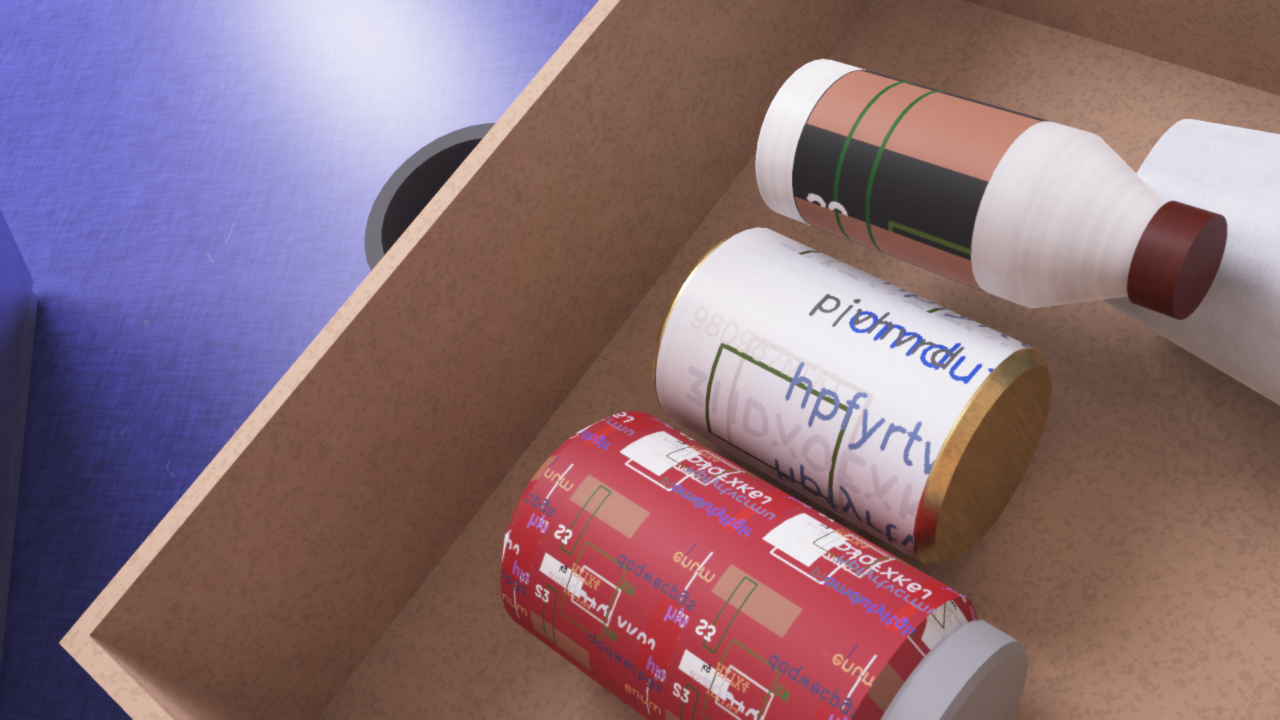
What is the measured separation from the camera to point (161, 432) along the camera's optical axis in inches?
22.47

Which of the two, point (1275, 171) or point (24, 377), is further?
point (24, 377)

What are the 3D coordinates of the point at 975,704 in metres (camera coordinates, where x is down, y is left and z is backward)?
(0.090, -0.087, -0.341)

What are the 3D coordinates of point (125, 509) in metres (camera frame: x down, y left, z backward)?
(0.063, 0.218, -0.556)

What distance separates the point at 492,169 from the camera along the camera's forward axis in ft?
1.385

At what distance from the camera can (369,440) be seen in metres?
0.432

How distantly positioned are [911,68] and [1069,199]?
19.2cm

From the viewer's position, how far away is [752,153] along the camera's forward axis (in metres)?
0.535

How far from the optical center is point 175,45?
0.706m

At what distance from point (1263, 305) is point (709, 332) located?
0.523ft

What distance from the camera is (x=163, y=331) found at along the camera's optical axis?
0.601m

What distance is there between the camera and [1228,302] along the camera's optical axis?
1.218ft

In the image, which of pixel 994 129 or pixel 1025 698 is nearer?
pixel 994 129

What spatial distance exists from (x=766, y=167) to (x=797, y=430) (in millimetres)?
85

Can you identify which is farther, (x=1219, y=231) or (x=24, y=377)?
(x=24, y=377)

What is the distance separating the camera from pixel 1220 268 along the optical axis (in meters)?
0.371

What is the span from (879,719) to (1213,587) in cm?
13.0

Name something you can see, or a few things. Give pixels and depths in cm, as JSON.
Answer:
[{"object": "can", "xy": [852, 391], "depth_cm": 38.7}]
